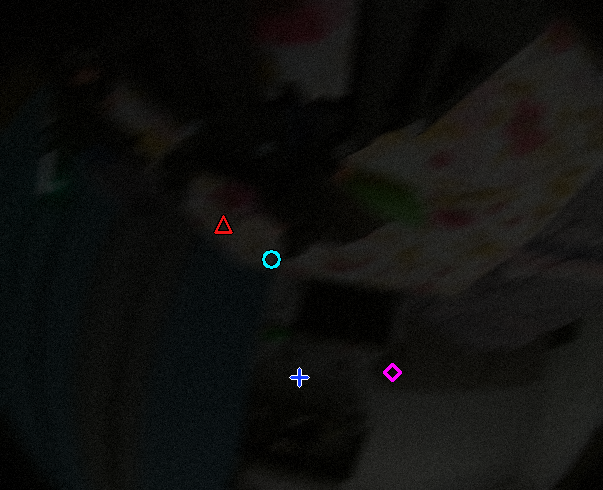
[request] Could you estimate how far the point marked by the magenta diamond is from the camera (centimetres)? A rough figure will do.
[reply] 150 cm
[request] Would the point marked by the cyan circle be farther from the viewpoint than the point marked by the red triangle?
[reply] yes
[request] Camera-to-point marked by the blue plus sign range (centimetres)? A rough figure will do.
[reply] 181 cm
